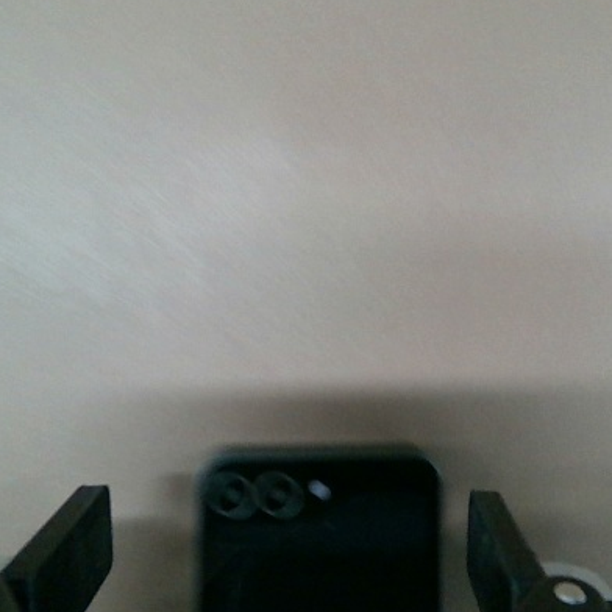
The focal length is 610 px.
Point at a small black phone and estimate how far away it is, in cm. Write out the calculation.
Location: (319, 539)
Edges: (200, 544), (437, 544)
Apparent size = 437 − 200 = 237 px
Physical size ≈ 7.0 cm
Depth = focal length × physical size / apparent size = 610 × 7.0 / 237 = 18.0 cm
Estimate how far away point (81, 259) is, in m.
0.19
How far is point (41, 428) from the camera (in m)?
0.18
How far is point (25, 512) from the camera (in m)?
0.18
